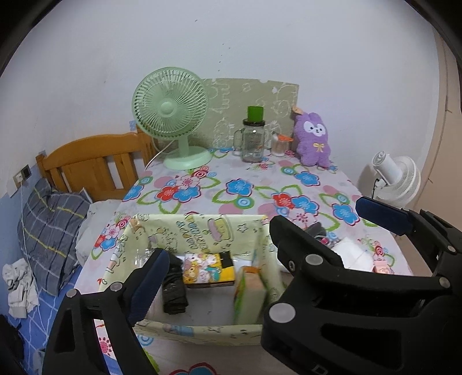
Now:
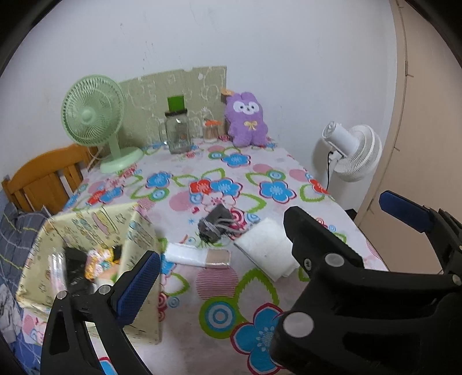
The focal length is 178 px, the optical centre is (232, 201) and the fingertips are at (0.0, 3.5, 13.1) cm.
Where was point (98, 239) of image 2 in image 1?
[201, 244]
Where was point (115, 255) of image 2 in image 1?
[224, 262]
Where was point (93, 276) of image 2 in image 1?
[196, 281]
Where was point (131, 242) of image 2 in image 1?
[275, 253]
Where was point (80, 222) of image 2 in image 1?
[188, 225]
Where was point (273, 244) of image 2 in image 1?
[352, 259]
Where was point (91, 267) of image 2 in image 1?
[193, 272]
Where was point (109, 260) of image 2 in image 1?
[215, 266]
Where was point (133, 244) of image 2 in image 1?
[276, 255]
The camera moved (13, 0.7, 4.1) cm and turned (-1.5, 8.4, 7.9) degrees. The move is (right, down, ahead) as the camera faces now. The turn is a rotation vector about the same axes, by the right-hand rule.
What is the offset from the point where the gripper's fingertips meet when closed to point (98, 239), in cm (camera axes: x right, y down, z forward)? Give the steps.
In image 1: (201, 244)
Lens distortion: too large to triangulate
Estimated depth ≈ 20.8 cm
Right of the camera ≈ -20.4 cm
Down from the camera ≈ 5.8 cm
Offset = (right, down, depth) − fingertips = (-20.4, 5.8, 20.8) − (0.0, 3.5, 13.1) = (-20.4, 2.3, 7.7) cm
Between the fingers? no
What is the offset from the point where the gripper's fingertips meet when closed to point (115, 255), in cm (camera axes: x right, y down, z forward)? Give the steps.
In image 1: (224, 262)
Lens distortion: too large to triangulate
Estimated depth ≈ 20.5 cm
Right of the camera ≈ -16.7 cm
Down from the camera ≈ 7.7 cm
Offset = (right, down, depth) − fingertips = (-16.7, 7.7, 20.5) − (0.0, 3.5, 13.1) = (-16.7, 4.2, 7.4) cm
Between the fingers? no
